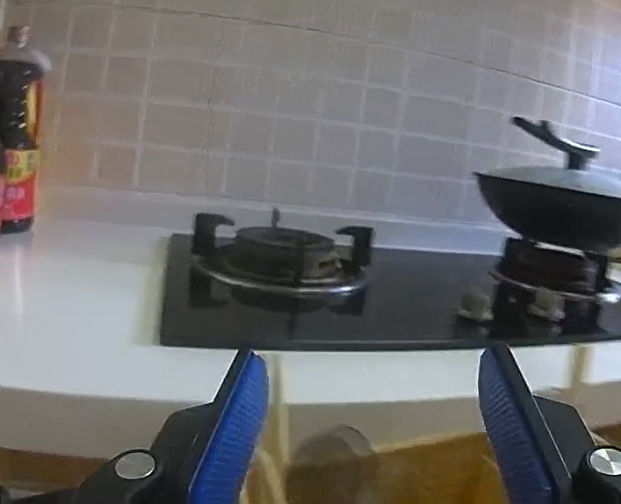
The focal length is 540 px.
nearer the camera, point (x=63, y=79) or point (x=386, y=226) = point (x=63, y=79)
distance camera to point (x=95, y=1) (inches) = 31.0
spatial distance point (x=386, y=226) to point (x=525, y=161) (inches) = 13.1
farthest of point (x=431, y=294) and point (x=545, y=431) = point (x=431, y=294)
depth of point (x=525, y=161) (inches) = 40.5
Euclidean distance point (x=431, y=294) to point (x=63, y=79) (inches) = 26.7
camera depth of point (x=329, y=215) (inches) = 37.9
point (x=95, y=1) / point (x=545, y=431) distance (inches) = 36.5
